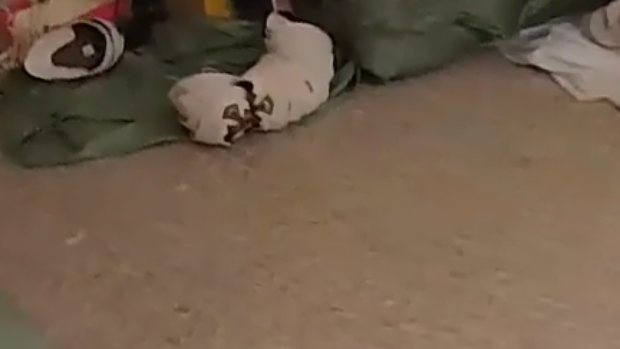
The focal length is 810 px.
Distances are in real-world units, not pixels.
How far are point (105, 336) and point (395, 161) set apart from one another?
615 mm

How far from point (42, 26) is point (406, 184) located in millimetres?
1016

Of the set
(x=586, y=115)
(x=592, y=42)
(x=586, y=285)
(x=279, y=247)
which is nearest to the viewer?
(x=586, y=285)

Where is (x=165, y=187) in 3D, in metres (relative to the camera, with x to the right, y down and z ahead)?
(-0.267, 0.024, 1.486)

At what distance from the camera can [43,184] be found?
1.474 m

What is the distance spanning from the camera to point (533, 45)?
6.022 feet

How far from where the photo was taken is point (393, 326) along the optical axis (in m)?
1.141

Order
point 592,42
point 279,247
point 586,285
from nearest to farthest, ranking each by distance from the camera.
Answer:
1. point 586,285
2. point 279,247
3. point 592,42

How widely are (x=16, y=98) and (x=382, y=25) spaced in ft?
2.703

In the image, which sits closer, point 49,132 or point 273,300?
point 273,300

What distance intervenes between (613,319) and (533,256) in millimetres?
162

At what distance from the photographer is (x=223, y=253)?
131.7 centimetres

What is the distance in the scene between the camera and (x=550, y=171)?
144.2cm

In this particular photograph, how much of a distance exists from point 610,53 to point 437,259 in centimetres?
80.4

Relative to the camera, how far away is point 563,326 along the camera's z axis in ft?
3.657

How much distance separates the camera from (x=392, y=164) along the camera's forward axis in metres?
1.476

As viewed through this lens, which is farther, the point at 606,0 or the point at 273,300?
the point at 606,0

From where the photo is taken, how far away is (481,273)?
121.4 cm

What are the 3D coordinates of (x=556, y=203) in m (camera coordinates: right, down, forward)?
(0.412, 0.048, 1.362)

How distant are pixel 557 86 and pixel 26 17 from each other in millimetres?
1230

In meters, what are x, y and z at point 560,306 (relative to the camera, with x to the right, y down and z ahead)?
(0.352, 0.186, 1.145)

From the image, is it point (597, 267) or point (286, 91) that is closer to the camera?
point (597, 267)

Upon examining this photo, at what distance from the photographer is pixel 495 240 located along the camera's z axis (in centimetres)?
128.5
